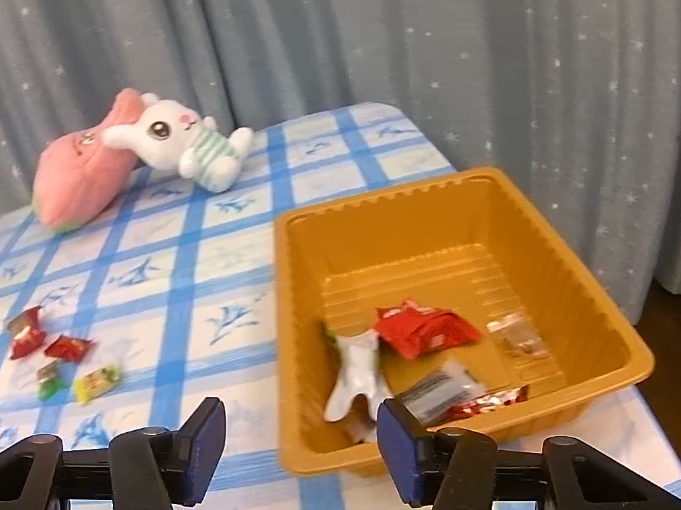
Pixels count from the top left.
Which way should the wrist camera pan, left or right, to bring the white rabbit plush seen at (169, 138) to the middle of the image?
left

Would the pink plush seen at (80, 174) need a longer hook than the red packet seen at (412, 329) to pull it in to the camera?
yes

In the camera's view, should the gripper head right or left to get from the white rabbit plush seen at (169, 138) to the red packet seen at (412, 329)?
right

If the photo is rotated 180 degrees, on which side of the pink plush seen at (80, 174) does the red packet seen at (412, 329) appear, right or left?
left

